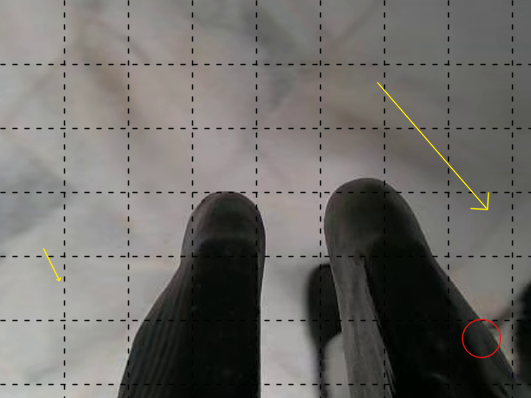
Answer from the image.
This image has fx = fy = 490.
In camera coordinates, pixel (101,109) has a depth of 66.9 centimetres.
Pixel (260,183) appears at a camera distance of 66.3 centimetres.
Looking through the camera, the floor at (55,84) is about 67.3 centimetres away.
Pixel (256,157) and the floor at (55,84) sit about 29.7 centimetres from each other.
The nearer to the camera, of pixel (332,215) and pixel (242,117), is pixel (332,215).
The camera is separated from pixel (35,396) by 66.2 centimetres.
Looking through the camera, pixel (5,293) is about 66.5 centimetres away.
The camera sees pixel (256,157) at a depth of 66.4 centimetres.
